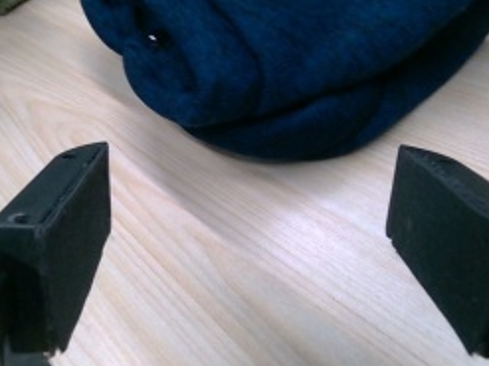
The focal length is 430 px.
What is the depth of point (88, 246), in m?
0.085
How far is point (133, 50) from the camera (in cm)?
20.6
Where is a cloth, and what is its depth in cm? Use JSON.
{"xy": [323, 20], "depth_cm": 16.8}
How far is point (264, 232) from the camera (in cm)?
16.3
